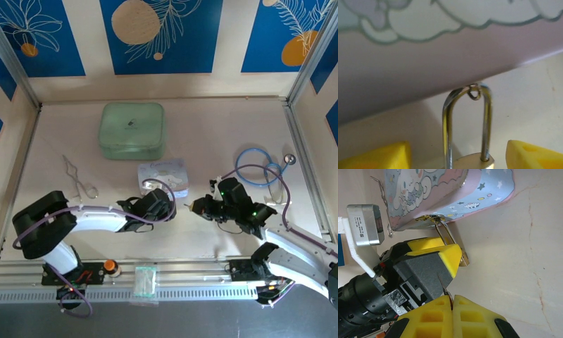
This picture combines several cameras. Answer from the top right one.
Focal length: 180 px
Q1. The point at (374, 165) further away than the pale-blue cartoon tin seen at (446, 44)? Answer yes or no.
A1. Yes.

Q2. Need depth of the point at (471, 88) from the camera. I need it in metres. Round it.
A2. 0.07

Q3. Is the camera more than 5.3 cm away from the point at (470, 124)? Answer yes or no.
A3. Yes.

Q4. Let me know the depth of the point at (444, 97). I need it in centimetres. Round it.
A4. 11

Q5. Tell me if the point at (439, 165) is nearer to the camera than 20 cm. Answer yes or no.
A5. Yes.

